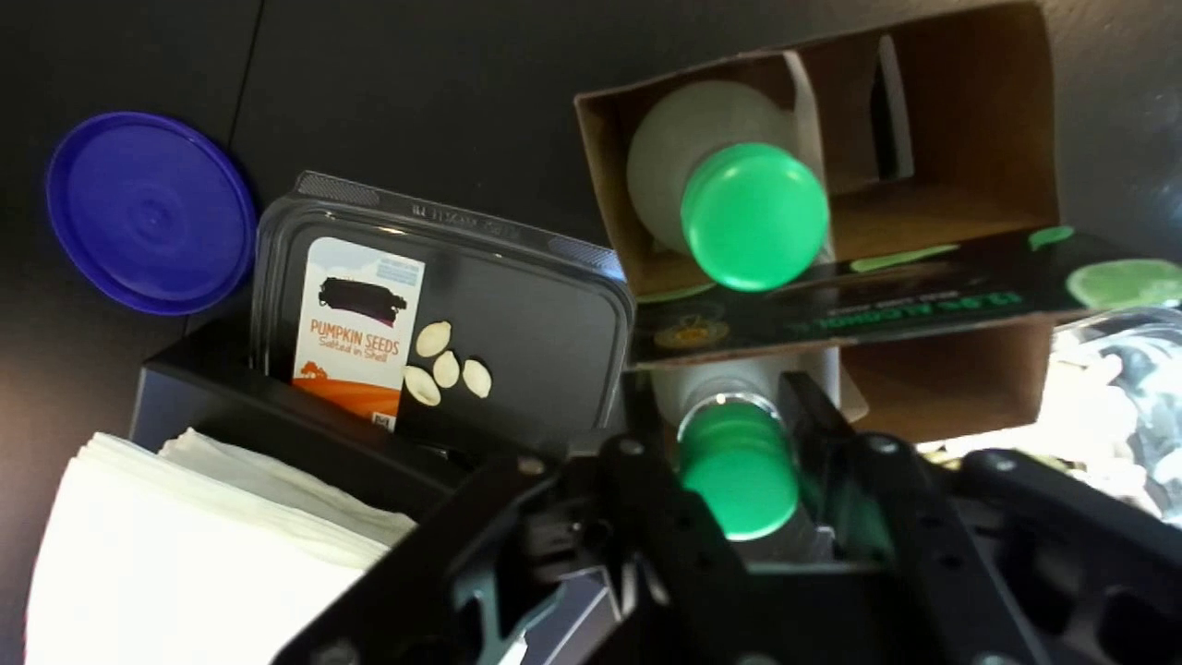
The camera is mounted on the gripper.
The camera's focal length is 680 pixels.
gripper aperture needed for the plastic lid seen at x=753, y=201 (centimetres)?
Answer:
2.7 cm
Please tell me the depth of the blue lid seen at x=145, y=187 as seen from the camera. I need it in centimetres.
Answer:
29.3 cm
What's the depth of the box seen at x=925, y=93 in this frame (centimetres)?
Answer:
24.6 cm
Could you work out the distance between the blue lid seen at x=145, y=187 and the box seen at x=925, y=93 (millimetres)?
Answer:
319 mm
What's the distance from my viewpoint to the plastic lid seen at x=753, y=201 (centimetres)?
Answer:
12.9 cm
